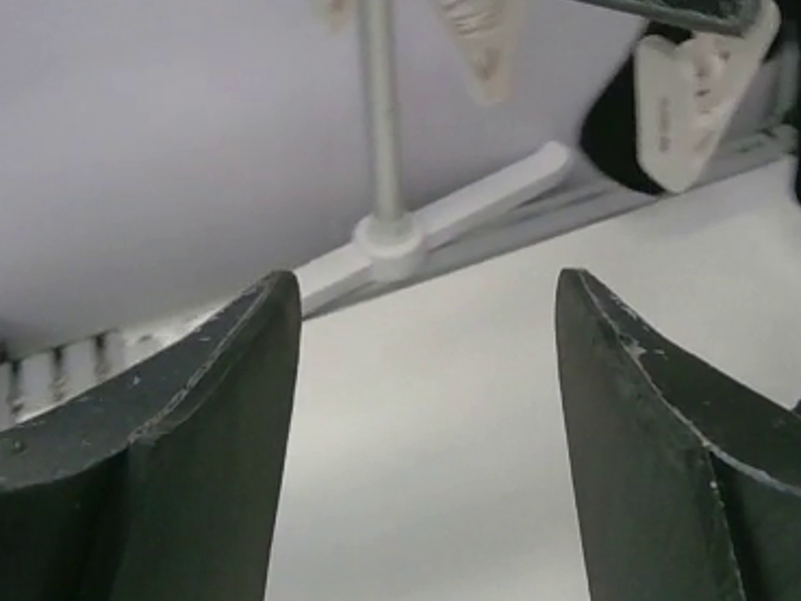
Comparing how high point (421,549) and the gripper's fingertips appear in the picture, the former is lower.
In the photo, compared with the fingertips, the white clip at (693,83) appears higher.
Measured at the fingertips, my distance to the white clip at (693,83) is 7cm.
